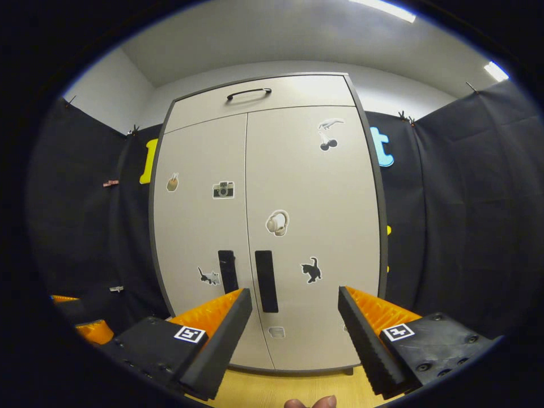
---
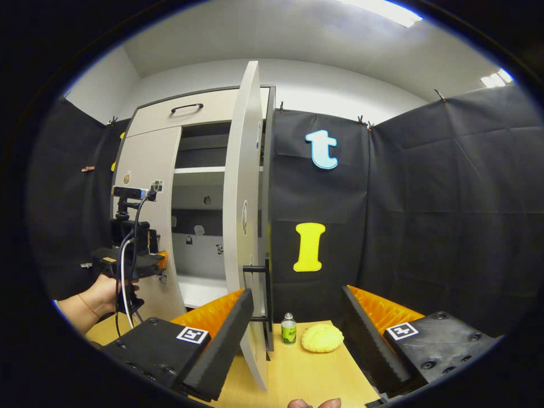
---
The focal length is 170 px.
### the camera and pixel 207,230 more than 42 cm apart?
Yes.

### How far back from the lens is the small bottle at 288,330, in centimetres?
52.7 cm.

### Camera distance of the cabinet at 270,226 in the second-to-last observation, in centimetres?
31.2 cm.

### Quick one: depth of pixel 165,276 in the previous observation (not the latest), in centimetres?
35.9 cm.

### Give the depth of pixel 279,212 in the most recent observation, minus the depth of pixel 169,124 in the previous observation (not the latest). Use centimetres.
38.5 cm.

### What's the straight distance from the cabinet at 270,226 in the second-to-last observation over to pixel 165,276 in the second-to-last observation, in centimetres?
35.4 cm.

